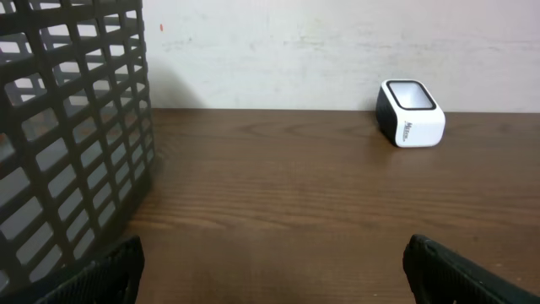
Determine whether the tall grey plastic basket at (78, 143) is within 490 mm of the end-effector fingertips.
yes
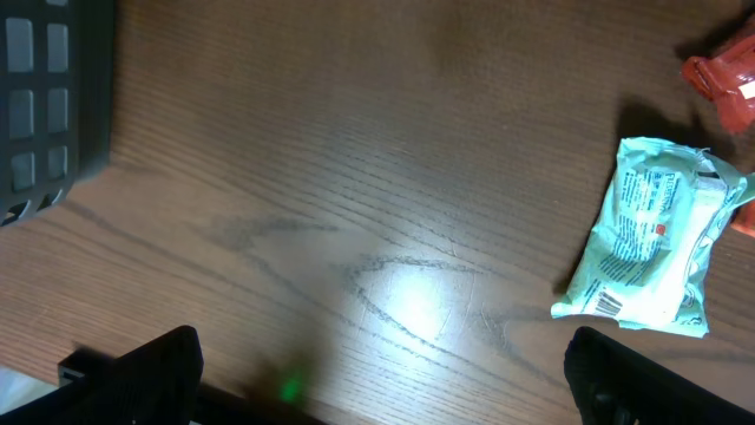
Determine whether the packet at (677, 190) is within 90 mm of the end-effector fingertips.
no
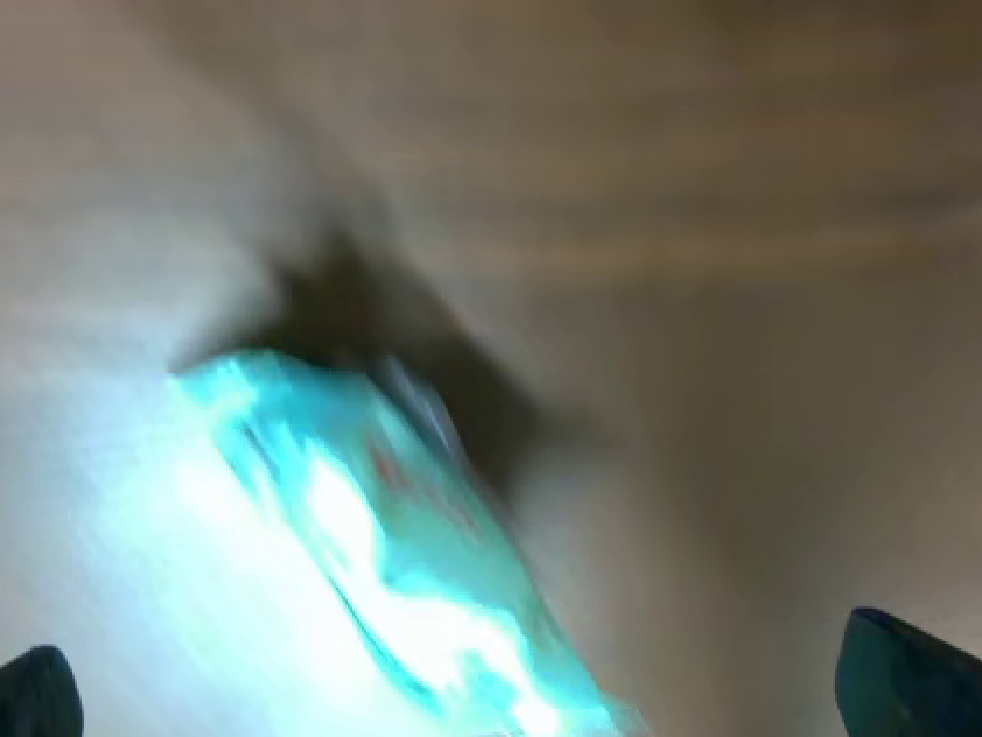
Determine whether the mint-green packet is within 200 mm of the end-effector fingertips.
yes
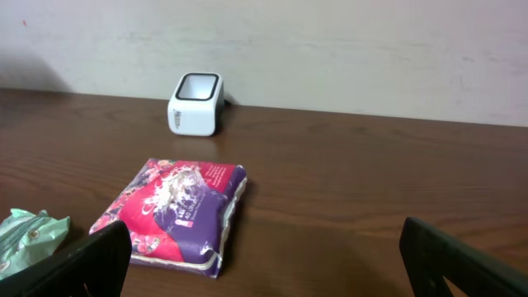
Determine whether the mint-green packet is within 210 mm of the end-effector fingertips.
no
